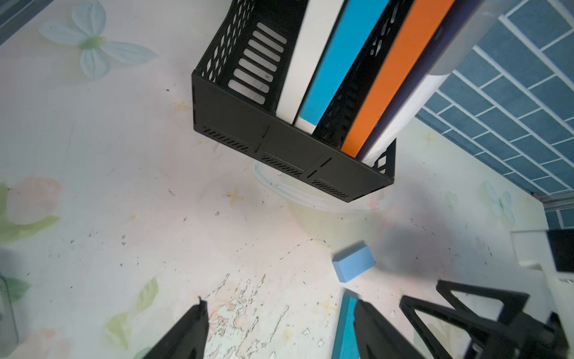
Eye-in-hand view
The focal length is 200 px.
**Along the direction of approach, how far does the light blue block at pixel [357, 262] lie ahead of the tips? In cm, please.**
15.1 cm

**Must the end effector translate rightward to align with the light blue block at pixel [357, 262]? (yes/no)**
Yes

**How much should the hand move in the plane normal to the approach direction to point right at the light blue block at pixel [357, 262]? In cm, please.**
Right 10.9 cm, down 13.3 cm

